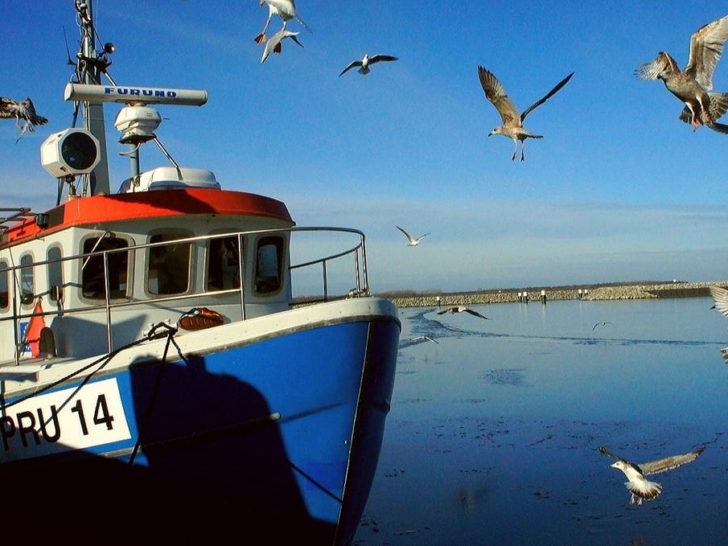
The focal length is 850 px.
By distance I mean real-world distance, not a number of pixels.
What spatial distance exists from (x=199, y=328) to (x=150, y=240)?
1.09m

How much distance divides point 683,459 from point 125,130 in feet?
21.8

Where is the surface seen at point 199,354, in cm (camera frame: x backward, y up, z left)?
(-649, -61, 123)

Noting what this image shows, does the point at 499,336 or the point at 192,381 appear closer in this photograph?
the point at 192,381

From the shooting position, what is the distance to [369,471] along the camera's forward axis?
7.14 m

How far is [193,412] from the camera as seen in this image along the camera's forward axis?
256 inches

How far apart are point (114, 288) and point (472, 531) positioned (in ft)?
13.6

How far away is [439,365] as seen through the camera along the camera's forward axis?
24876mm

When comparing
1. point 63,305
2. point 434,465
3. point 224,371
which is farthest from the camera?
point 434,465

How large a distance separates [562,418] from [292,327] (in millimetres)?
9299

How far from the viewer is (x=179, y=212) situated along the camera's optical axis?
7836 millimetres

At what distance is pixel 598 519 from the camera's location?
8.64m

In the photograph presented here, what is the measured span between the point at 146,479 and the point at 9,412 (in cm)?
140

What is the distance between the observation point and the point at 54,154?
8.08m

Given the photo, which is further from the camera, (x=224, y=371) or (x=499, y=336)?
(x=499, y=336)

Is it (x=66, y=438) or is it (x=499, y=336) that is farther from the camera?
(x=499, y=336)

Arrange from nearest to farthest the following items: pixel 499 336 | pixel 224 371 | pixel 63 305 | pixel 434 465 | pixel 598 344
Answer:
pixel 224 371
pixel 63 305
pixel 434 465
pixel 598 344
pixel 499 336

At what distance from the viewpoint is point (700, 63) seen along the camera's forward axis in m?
6.89

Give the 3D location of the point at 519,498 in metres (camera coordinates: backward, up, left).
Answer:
(-9.52, -2.53, -1.74)

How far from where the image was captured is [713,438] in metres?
12.3

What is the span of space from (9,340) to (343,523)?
429cm

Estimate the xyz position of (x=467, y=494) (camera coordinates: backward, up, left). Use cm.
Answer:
(-974, -254, -119)

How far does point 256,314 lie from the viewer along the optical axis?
27.2 feet
